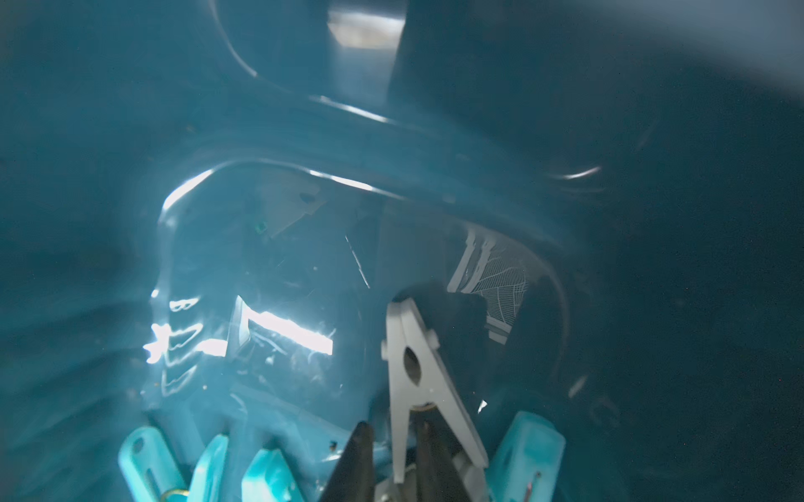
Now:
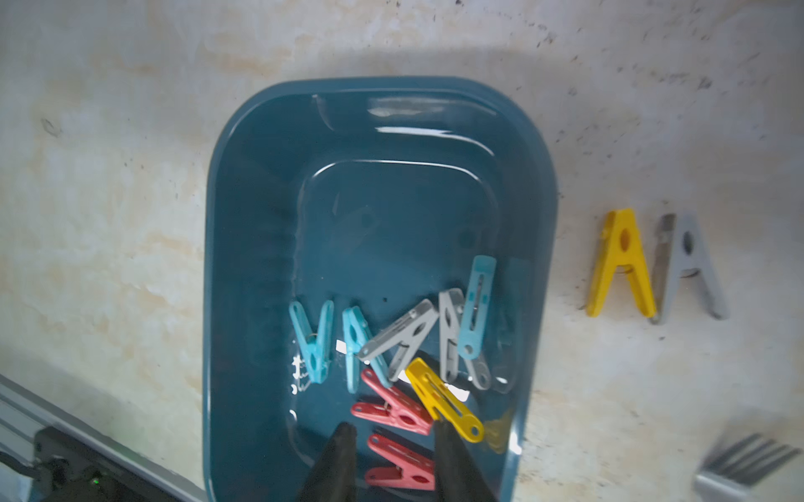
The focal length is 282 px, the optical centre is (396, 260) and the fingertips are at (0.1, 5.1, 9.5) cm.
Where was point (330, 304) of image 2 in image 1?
[219, 444]
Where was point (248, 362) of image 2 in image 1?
out of view
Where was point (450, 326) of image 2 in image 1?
out of view
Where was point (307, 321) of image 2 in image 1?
[171, 462]
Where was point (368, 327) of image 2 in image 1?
[296, 497]
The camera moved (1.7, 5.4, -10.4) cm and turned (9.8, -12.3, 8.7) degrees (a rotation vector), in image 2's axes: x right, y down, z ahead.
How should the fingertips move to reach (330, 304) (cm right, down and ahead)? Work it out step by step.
Same point in image 1: (219, 444)
Lens distortion: small
With the camera's turn undone = (219, 444) rotated by (-9.8, 12.3, -8.7) degrees = (310, 520)
Shift in y = 520 - 304 = 216 px
Pixels from centre = 520 - 260 = 260 px
Depth = (focal length * move down - pixels from centre * move ahead) / shift = (282 * 5.4 - 260 * (-10.4)) / 216 = (1522.8 - (-2704)) / 216 = 4226.8 / 216 = 19.6 cm
Right of the camera: about -4.6 cm
Down from the camera: about 2.8 cm
Offset = (right, down, depth) - fingertips = (-4.6, 2.8, 19.6) - (0.1, 5.1, 9.5) = (-4.7, -2.3, 10.1) cm
Is that point where the fingertips would close? no
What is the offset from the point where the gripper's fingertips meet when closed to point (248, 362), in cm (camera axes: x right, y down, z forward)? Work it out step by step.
Same point in image 1: out of view, so can't triangulate
Depth by eye: about 17.7 cm
Right of the camera: about -9.3 cm
Down from the camera: about 6.0 cm
Offset = (right, down, depth) - fingertips = (-9.3, 6.0, 17.7) - (0.1, 5.1, 9.5) = (-9.4, 0.9, 8.2) cm
Is that point where the fingertips would close? no
